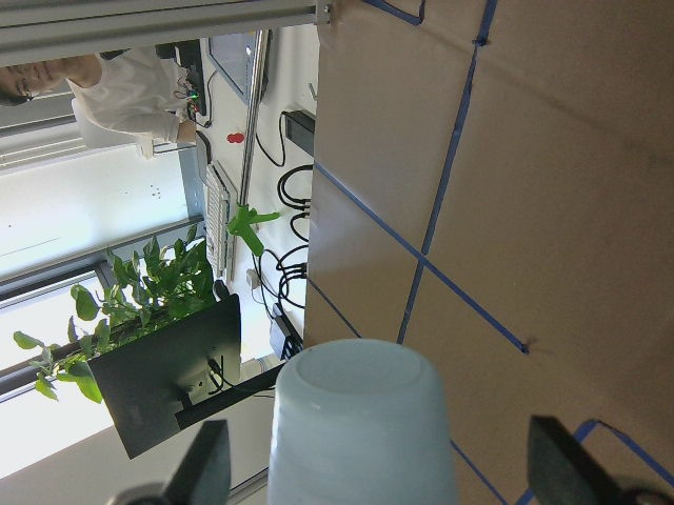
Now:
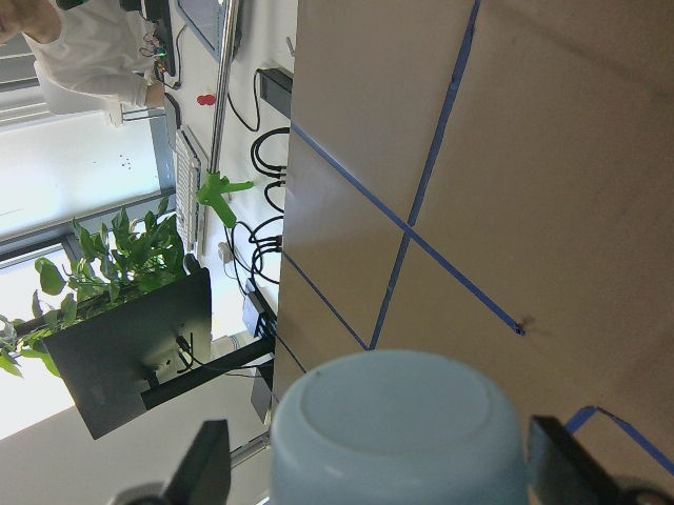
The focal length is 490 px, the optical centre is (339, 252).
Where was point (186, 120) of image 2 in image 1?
[217, 156]
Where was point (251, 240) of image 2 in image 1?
[278, 267]
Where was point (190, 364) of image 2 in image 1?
[220, 386]
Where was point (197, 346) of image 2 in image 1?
[227, 368]
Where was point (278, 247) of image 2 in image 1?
[303, 274]
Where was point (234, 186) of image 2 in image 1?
[261, 217]
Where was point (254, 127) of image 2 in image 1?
[280, 163]
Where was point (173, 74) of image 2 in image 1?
[204, 114]
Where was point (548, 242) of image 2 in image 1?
[545, 270]
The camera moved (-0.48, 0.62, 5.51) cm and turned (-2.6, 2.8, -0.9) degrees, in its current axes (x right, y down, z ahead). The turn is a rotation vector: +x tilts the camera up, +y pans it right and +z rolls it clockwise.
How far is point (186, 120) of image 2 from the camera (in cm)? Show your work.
Same point in image 1: (217, 156)
Lens distortion: small
With the camera's turn undone = (217, 156) rotated by (2.6, -2.8, 0.9) degrees = (192, 129)
Shift in y = 129 − 120 = 9 px, too small to triangulate
Depth by eye ≈ 118.3 cm
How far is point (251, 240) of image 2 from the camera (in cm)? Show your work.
Same point in image 1: (278, 267)
Lens distortion: small
With the camera's turn undone = (278, 267) rotated by (2.6, -2.8, 0.9) degrees = (253, 244)
Shift in y = 244 − 240 = 4 px, too small to triangulate
Depth by eye ≈ 84.9 cm
